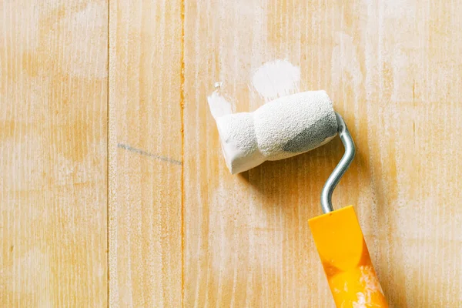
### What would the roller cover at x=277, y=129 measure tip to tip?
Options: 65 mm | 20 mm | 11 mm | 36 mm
65 mm

